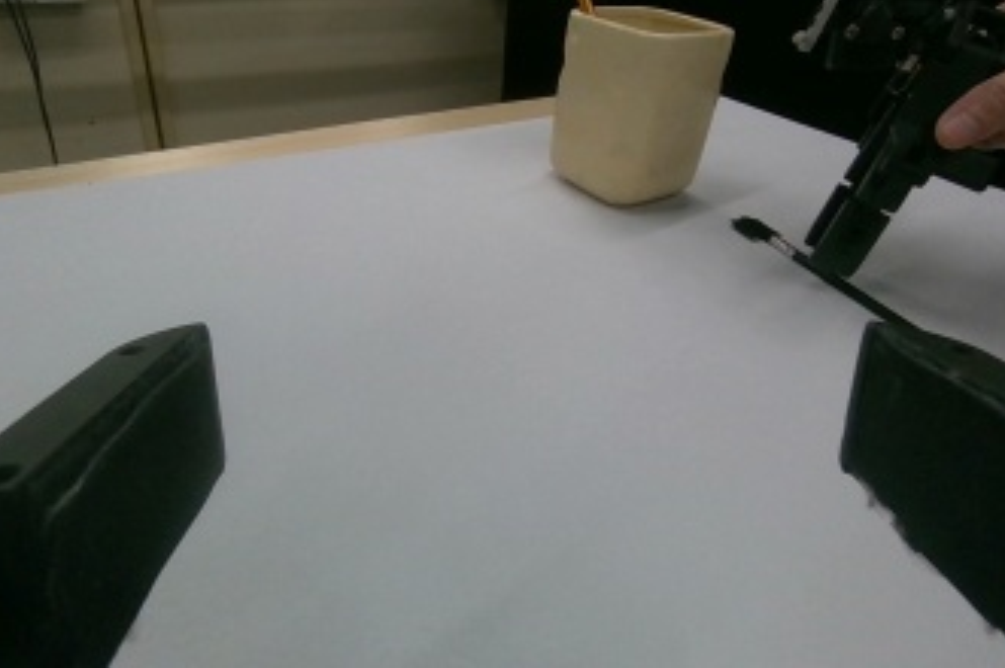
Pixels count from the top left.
Prompt: At what distance from the camera does the beige cup at [645, 53] appear?
Response: ~376 millimeters

Prompt: Can I get the width of the beige cup at [645, 53]?
Response: ~97 millimeters

